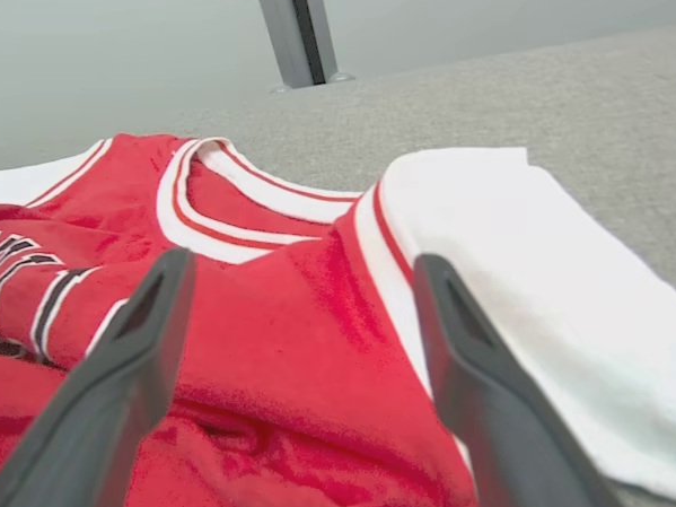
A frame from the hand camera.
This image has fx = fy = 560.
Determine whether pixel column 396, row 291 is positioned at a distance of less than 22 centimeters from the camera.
Yes.
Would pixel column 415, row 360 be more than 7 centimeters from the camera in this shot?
Yes.
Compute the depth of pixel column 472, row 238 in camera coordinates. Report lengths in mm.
162 millimeters.
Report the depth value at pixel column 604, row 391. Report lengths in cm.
14.2 centimeters.
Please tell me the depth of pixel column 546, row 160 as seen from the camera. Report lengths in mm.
244 millimeters.
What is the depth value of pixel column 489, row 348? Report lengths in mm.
86 millimeters.
